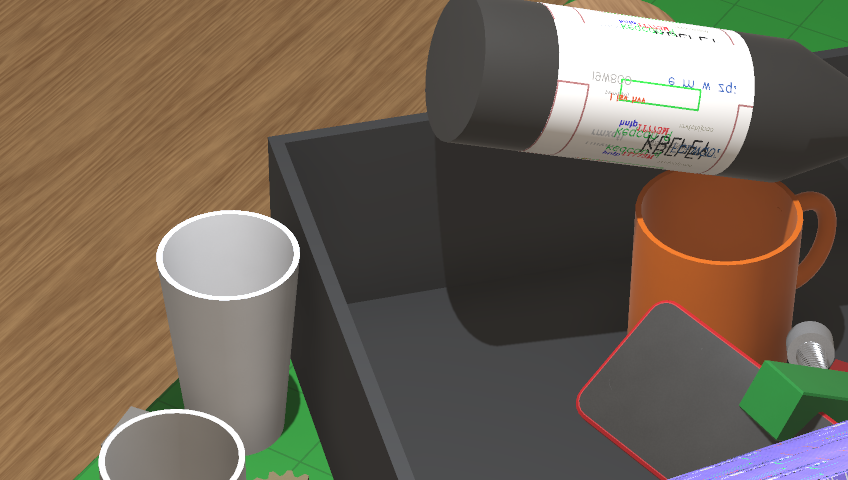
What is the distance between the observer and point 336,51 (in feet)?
11.026

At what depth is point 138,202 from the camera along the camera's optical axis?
3137 millimetres

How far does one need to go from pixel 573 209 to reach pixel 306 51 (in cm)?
178.4

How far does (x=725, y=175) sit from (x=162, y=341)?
1.516 metres

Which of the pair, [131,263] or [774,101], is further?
[131,263]

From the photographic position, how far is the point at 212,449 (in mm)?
1400

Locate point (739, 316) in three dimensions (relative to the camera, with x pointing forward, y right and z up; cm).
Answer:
(150.5, 16.4, -4.0)

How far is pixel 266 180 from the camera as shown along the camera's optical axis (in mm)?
3169

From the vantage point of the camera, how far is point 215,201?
3139 mm

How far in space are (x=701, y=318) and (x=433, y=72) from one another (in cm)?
18.9

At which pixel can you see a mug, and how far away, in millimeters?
(727, 234), 1576 millimeters

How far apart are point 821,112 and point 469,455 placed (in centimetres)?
25.4

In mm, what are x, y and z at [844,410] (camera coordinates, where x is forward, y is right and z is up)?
(1386, 201, -81)

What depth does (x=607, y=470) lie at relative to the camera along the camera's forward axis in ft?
4.910

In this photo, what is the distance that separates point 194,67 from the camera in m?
3.334

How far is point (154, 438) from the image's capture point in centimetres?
140.0

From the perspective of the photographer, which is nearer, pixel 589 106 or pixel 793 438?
pixel 793 438

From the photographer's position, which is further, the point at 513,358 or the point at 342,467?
the point at 513,358
